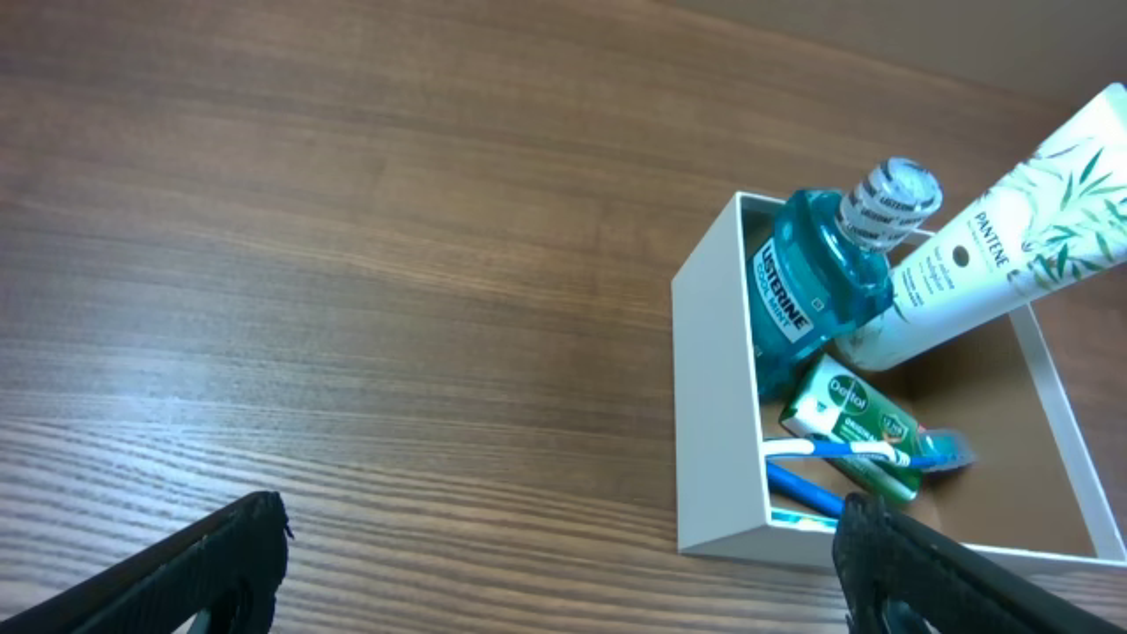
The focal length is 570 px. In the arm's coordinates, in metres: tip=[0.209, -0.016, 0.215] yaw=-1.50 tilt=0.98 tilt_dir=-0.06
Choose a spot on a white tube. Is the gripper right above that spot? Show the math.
White tube: pixel (1004, 238)
Where the gripper would land: (470, 596)
Offset right in the image ≈ 0.240 m
Offset up in the image ≈ 0.158 m
Image right, in the arm's axes = (cos(yaw), sin(yaw)) = (cos(-1.50), sin(-1.50)) = (0.071, -0.997)
Image up, in the arm's axes = (-sin(yaw), cos(yaw)) = (0.997, 0.071)
Move = offset right * image right + offset up * image up = 0.240 * (0.071, -0.997) + 0.158 * (0.997, 0.071) = (0.175, -0.228) m
New position = tip + move = (0.209, -0.016) + (0.175, -0.228) = (0.384, -0.244) m
Length of the move = sqrt(0.175^2 + (-0.228)^2) = 0.287 m
Lined up (within 0.02 m)? 0.287 >= 0.02, so no
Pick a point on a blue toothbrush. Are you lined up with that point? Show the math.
Blue toothbrush: pixel (865, 453)
Where the gripper would land: (470, 596)
Offset right in the image ≈ 0.225 m
Offset up in the image ≈ 0.080 m
Image right, in the arm's axes = (cos(yaw), sin(yaw)) = (cos(-1.50), sin(-1.50)) = (0.071, -0.997)
Image up, in the arm's axes = (-sin(yaw), cos(yaw)) = (0.997, 0.071)
Move = offset right * image right + offset up * image up = 0.225 * (0.071, -0.997) + 0.080 * (0.997, 0.071) = (0.096, -0.219) m
New position = tip + move = (0.209, -0.016) + (0.096, -0.219) = (0.305, -0.235) m
Length of the move = sqrt(0.096^2 + (-0.219)^2) = 0.239 m
Lined up (within 0.02 m)? 0.239 >= 0.02, so no
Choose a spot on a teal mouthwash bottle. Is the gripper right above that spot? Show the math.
Teal mouthwash bottle: pixel (814, 289)
Where the gripper would land: (470, 596)
Offset right in the image ≈ 0.153 m
Offset up in the image ≈ 0.138 m
Image right, in the arm's axes = (cos(yaw), sin(yaw)) = (cos(-1.50), sin(-1.50)) = (0.071, -0.997)
Image up, in the arm's axes = (-sin(yaw), cos(yaw)) = (0.997, 0.071)
Move = offset right * image right + offset up * image up = 0.153 * (0.071, -0.997) + 0.138 * (0.997, 0.071) = (0.148, -0.143) m
New position = tip + move = (0.209, -0.016) + (0.148, -0.143) = (0.357, -0.159) m
Length of the move = sqrt(0.148^2 + (-0.143)^2) = 0.206 m
Lined up (within 0.02 m)? 0.206 >= 0.02, so no
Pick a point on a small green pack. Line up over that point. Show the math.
Small green pack: pixel (853, 414)
Where the gripper would land: (470, 596)
Offset right in the image ≈ 0.227 m
Offset up in the image ≈ 0.107 m
Image right, in the arm's axes = (cos(yaw), sin(yaw)) = (cos(-1.50), sin(-1.50)) = (0.071, -0.997)
Image up, in the arm's axes = (-sin(yaw), cos(yaw)) = (0.997, 0.071)
Move = offset right * image right + offset up * image up = 0.227 * (0.071, -0.997) + 0.107 * (0.997, 0.071) = (0.123, -0.219) m
New position = tip + move = (0.209, -0.016) + (0.123, -0.219) = (0.332, -0.235) m
Length of the move = sqrt(0.123^2 + (-0.219)^2) = 0.251 m
Lined up before the move (within 0.02 m)? 0.251 >= 0.02, so no
